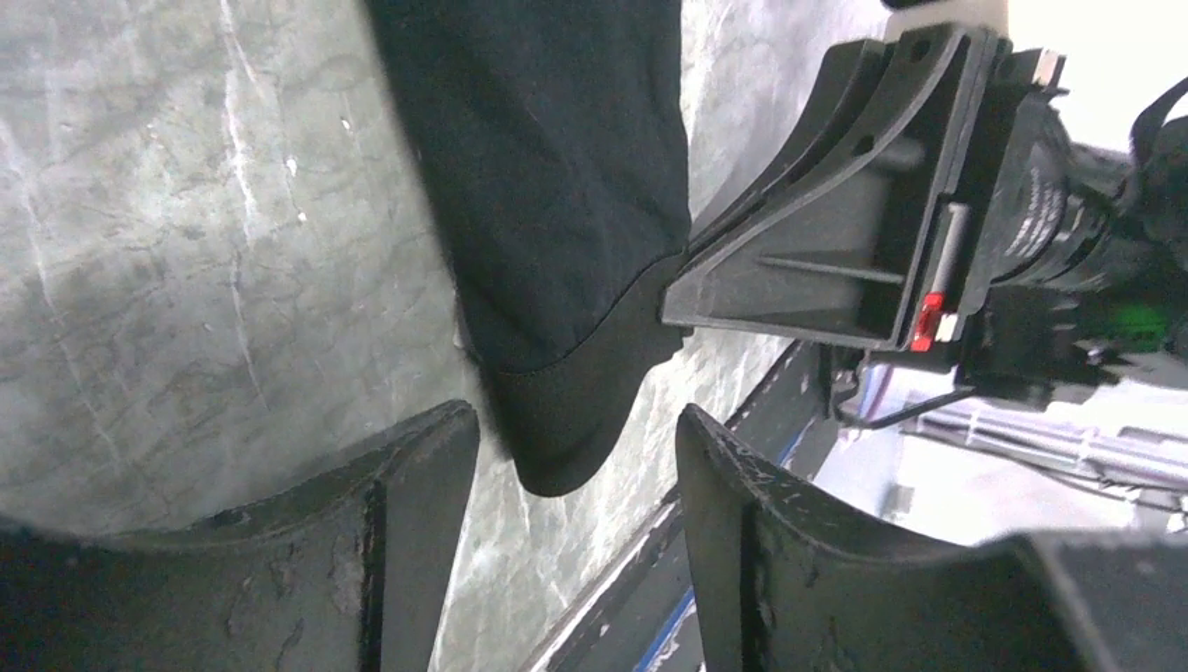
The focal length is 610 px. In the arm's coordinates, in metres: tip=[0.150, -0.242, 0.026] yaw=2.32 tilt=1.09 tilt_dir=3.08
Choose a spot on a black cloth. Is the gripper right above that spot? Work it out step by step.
Black cloth: pixel (534, 80)
Spot straight below the gripper: (546, 404)
Error right in the image: about -0.004 m
Error up in the image: about 0.076 m
Image right, in the arm's axes = (cos(yaw), sin(yaw)) = (cos(2.32), sin(2.32)) = (-0.681, 0.732)
Image up, in the arm's axes = (-sin(yaw), cos(yaw)) = (-0.732, -0.681)
Move = error right * image right + error up * image up = -0.004 * (-0.681, 0.732) + 0.076 * (-0.732, -0.681) = (-0.053, -0.055) m
Target = tip + move = (0.150, -0.242) + (-0.053, -0.055) = (0.097, -0.297) m
Distance to move = sqrt((-0.053)^2 + (-0.055)^2) = 0.076 m
Lined up (within 0.02 m)? 0.076 >= 0.02, so no
